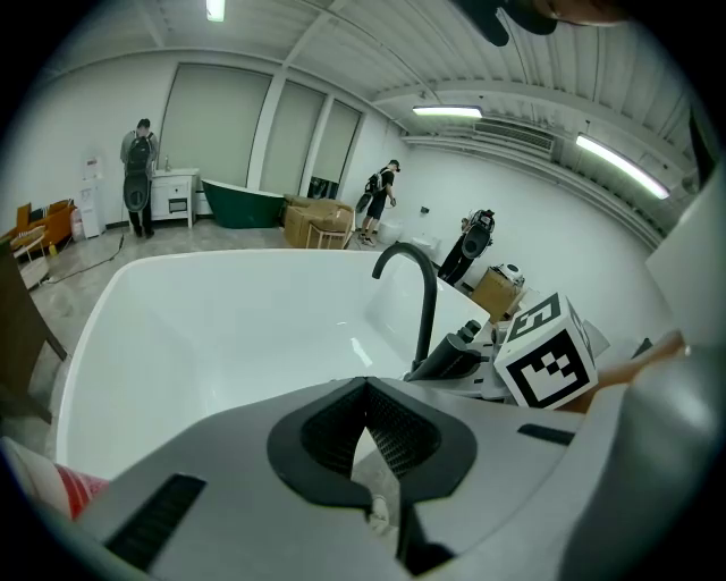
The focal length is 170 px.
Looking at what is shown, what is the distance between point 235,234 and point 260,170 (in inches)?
50.79

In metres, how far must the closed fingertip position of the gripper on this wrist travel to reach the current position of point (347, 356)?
0.88

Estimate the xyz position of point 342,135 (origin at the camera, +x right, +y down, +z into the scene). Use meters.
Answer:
(-0.423, -3.103, 2.758)

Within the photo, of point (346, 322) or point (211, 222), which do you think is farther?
point (211, 222)

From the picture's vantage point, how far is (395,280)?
3.954 ft

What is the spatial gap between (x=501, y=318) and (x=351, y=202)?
151.90 inches

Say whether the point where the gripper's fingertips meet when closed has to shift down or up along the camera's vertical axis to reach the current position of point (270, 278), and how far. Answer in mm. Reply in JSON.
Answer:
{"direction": "up", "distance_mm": 100}

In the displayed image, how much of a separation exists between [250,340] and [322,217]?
181.5cm

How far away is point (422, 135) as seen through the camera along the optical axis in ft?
10.03

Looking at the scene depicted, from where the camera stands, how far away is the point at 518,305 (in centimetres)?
210.5

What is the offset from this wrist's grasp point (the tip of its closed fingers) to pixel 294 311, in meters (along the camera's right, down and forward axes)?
(-0.356, 0.059, 0.721)

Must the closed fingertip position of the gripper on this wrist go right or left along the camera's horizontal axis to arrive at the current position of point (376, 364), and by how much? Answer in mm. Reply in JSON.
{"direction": "right", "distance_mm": 66}

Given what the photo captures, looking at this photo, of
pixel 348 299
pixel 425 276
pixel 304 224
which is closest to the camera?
pixel 425 276

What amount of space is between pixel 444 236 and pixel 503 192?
1447mm

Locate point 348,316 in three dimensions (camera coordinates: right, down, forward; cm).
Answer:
(-9.4, 17.7, 112.3)

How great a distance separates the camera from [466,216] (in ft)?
9.64

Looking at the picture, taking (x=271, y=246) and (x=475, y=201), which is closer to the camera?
(x=271, y=246)

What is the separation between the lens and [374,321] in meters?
1.20

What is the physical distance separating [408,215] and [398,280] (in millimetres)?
3288

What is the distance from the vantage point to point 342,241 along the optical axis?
7.468ft

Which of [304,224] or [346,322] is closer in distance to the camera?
[346,322]

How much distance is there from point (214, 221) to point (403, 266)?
9.711 ft

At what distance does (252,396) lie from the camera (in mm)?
590

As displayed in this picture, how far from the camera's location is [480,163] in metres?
2.50

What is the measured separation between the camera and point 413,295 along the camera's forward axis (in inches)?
43.82

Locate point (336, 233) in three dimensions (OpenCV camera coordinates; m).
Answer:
(-0.304, -0.642, 1.890)

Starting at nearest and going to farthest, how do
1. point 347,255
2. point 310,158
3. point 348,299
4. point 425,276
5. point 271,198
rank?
point 425,276 < point 347,255 < point 348,299 < point 271,198 < point 310,158
